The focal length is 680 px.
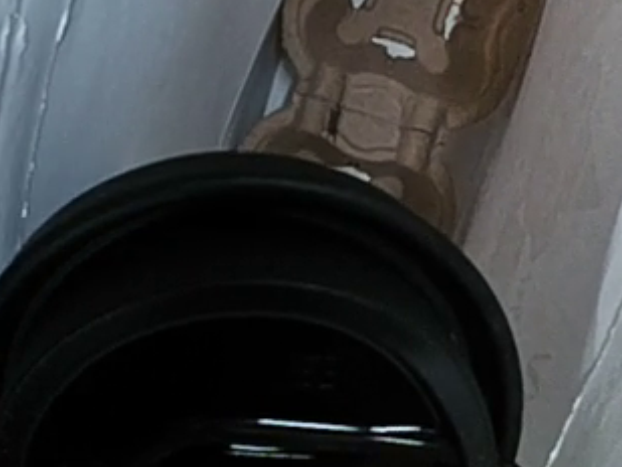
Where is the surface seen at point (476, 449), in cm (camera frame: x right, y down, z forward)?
(2.1, 2.8, 8.4)

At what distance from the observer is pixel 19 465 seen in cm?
7.8

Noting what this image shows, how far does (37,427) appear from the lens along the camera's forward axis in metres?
0.076

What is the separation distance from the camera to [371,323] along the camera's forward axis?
78 mm

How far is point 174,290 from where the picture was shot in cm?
7.4

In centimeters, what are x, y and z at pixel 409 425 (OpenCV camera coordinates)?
(1.3, 2.4, 8.4)

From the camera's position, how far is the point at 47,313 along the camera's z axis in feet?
0.264

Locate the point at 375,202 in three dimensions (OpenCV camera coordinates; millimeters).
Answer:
(8, -4, 89)

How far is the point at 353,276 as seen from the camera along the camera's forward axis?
0.081 meters

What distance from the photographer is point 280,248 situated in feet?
0.268

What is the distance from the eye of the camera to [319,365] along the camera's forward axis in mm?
81

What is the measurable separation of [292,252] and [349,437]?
0.024m

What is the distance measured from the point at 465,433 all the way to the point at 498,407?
0.017 meters

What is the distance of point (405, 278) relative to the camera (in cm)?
8.8
